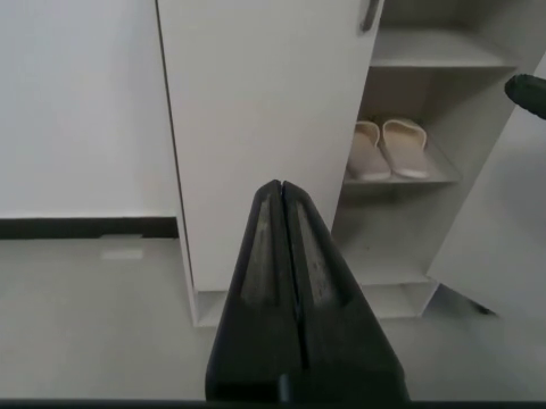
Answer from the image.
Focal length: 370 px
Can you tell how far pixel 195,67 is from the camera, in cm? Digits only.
48.4
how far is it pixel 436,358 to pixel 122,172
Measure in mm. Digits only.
875
